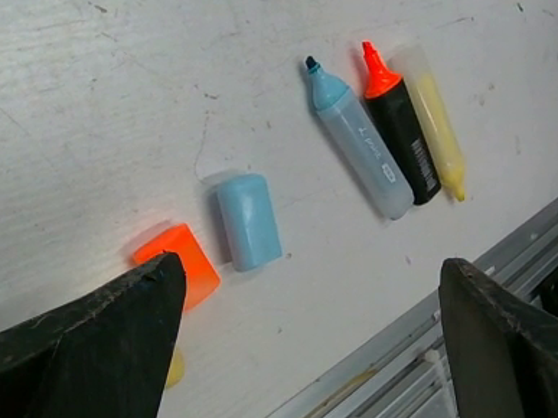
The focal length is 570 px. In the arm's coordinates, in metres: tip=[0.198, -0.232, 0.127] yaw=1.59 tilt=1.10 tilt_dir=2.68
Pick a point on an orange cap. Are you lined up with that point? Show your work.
Orange cap: pixel (178, 239)
Where the gripper would land, going straight down: (133, 251)
Error right in the picture ≈ 0.014 m
Error up in the picture ≈ 0.005 m
Picture right, in the arm's axes = (cos(yaw), sin(yaw)) = (cos(1.59), sin(1.59)) = (-0.019, 1.000)
Picture up, in the arm's axes = (-sin(yaw), cos(yaw)) = (-1.000, -0.019)
Move = error right × picture right + error up × picture up = 0.014 × (-0.019, 1.000) + 0.005 × (-1.000, -0.019) = (-0.005, 0.014) m
New position = tip + move = (0.198, -0.232) + (-0.005, 0.014) = (0.193, -0.218) m
Distance to move = √((-0.005)² + 0.014²) = 0.015 m
Lined up (within 0.02 m)? 0.015 < 0.02, so yes
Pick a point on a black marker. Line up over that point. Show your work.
Black marker: pixel (390, 105)
Where the gripper would land, going straight down: (133, 251)
Error right in the picture ≈ 0.135 m
Error up in the picture ≈ 0.075 m
Picture right, in the arm's axes = (cos(yaw), sin(yaw)) = (cos(1.59), sin(1.59)) = (-0.019, 1.000)
Picture up, in the arm's axes = (-sin(yaw), cos(yaw)) = (-1.000, -0.019)
Move = error right × picture right + error up × picture up = 0.135 × (-0.019, 1.000) + 0.075 × (-1.000, -0.019) = (-0.078, 0.134) m
New position = tip + move = (0.198, -0.232) + (-0.078, 0.134) = (0.120, -0.098) m
Distance to move = √((-0.078)² + 0.134²) = 0.155 m
Lined up before the move (within 0.02 m)? 0.155 ≥ 0.02, so no
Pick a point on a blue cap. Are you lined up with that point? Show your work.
Blue cap: pixel (245, 203)
Where the gripper would land, going straight down: (133, 251)
Error right in the picture ≈ 0.043 m
Error up in the picture ≈ 0.020 m
Picture right, in the arm's axes = (cos(yaw), sin(yaw)) = (cos(1.59), sin(1.59)) = (-0.019, 1.000)
Picture up, in the arm's axes = (-sin(yaw), cos(yaw)) = (-1.000, -0.019)
Move = error right × picture right + error up × picture up = 0.043 × (-0.019, 1.000) + 0.020 × (-1.000, -0.019) = (-0.021, 0.043) m
New position = tip + move = (0.198, -0.232) + (-0.021, 0.043) = (0.177, -0.189) m
Distance to move = √((-0.021)² + 0.043²) = 0.048 m
Lined up (within 0.02 m)? 0.048 ≥ 0.02, so no
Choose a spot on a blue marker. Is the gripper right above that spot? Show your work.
Blue marker: pixel (345, 117)
Where the gripper would land, going straight down: (133, 251)
Error right in the picture ≈ 0.104 m
Error up in the picture ≈ 0.066 m
Picture right, in the arm's axes = (cos(yaw), sin(yaw)) = (cos(1.59), sin(1.59)) = (-0.019, 1.000)
Picture up, in the arm's axes = (-sin(yaw), cos(yaw)) = (-1.000, -0.019)
Move = error right × picture right + error up × picture up = 0.104 × (-0.019, 1.000) + 0.066 × (-1.000, -0.019) = (-0.068, 0.103) m
New position = tip + move = (0.198, -0.232) + (-0.068, 0.103) = (0.130, -0.129) m
Distance to move = √((-0.068)² + 0.103²) = 0.123 m
Lined up (within 0.02 m)? 0.123 ≥ 0.02, so no
